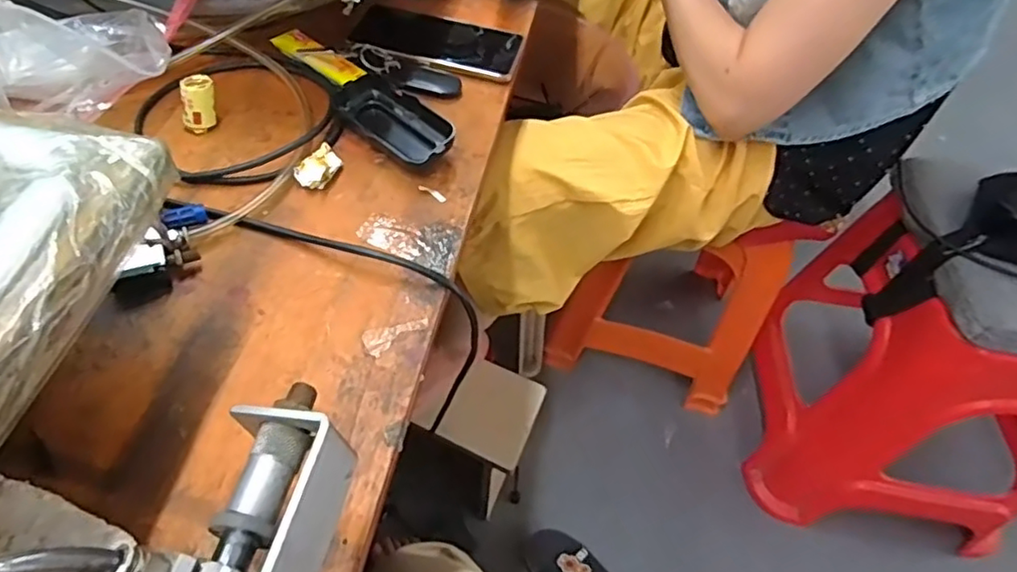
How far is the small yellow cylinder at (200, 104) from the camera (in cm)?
50.9
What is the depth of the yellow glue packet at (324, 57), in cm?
57.2
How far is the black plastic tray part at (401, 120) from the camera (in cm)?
51.8
